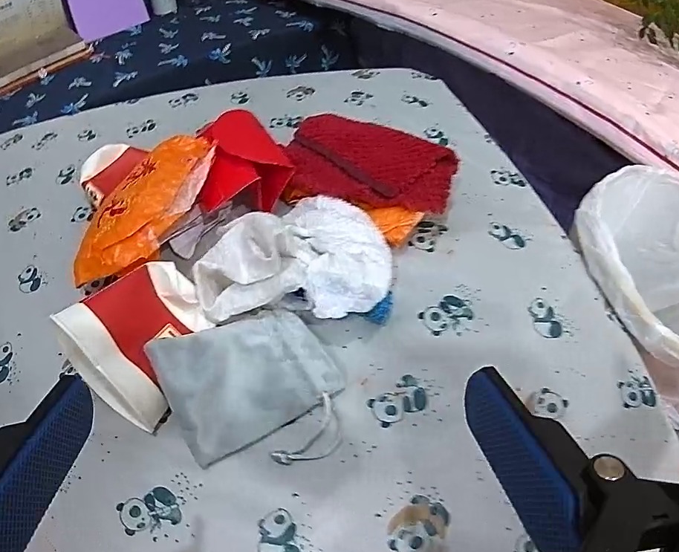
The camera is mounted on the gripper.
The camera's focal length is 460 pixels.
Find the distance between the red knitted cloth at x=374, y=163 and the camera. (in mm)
349 millimetres
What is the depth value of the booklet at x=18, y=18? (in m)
0.649 metres
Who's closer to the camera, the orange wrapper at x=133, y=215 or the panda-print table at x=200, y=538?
The panda-print table
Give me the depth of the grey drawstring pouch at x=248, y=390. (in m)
0.248 metres
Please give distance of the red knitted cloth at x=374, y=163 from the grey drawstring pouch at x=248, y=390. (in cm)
19.8 centimetres
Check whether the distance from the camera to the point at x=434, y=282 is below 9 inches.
Nope
